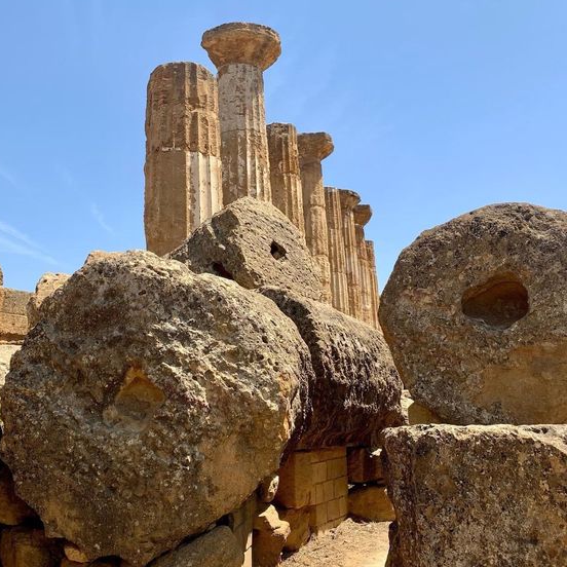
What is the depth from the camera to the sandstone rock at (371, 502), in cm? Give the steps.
Edge pixels: (348, 505), (392, 505)
Real size parallel to the image plane ≈ 33.7 cm
Size in the image = 392 - 348 = 44 px
Focal length ≈ 680 px
Depth = focal length × real size / size in the image = 680 × 33.7 / 44 = 520.8 cm
